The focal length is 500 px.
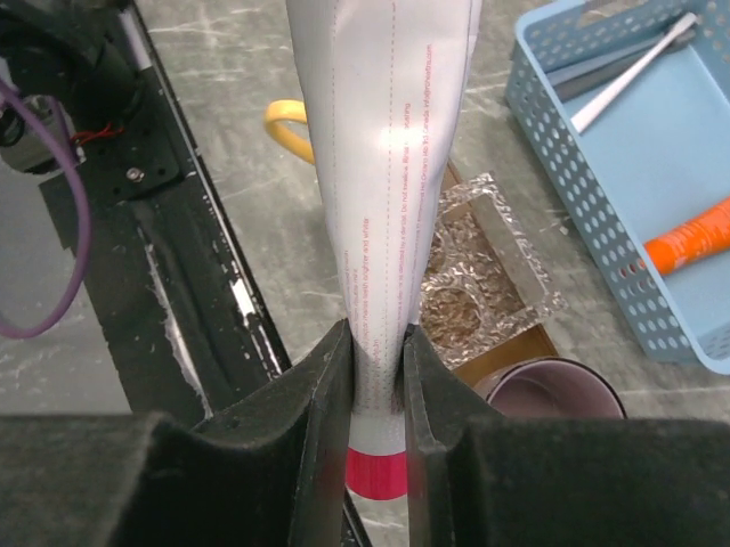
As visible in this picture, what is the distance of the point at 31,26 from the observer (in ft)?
1.038

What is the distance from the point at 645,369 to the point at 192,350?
0.368 meters

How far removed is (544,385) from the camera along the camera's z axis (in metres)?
0.318

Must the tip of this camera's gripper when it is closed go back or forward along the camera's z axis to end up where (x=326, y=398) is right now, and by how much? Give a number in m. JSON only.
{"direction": "back", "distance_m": 0.060}

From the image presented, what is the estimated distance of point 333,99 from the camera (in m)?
0.112

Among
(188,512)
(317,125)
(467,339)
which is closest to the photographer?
(188,512)

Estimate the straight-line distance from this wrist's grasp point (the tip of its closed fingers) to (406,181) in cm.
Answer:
5.2

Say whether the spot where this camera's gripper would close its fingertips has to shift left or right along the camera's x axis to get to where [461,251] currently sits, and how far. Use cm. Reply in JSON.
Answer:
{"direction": "right", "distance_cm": 5.6}

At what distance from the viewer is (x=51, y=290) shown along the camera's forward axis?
16.55 inches

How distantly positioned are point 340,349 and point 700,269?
16.03 inches

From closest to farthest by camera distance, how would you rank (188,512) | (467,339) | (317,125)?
(188,512) < (317,125) < (467,339)

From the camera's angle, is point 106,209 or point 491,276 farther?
point 106,209

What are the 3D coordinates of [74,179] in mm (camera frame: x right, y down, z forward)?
(-204, -66, 360)

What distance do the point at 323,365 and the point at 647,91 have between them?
0.466m

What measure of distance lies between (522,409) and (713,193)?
0.881 ft

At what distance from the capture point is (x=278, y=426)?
75 millimetres

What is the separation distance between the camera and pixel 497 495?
3.0cm

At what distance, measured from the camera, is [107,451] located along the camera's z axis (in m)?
0.033

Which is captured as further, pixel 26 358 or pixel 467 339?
pixel 26 358

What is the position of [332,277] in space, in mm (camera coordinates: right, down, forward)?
(-26, 3, 416)

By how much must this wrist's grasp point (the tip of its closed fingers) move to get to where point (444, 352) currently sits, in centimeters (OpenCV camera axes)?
(4.3, 2.9, 14.5)

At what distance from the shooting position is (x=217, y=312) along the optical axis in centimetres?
41.3

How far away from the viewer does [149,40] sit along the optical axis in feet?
1.547

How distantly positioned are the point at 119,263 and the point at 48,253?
2.42 inches

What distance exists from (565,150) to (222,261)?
29.0cm

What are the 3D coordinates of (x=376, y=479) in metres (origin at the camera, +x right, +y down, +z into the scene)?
(0.004, 0.063, 0.151)
